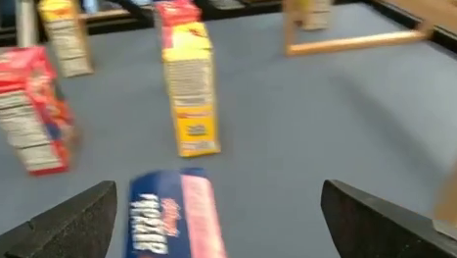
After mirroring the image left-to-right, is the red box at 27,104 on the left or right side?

right

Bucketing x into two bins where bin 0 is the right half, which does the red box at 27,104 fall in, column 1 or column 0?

column 1

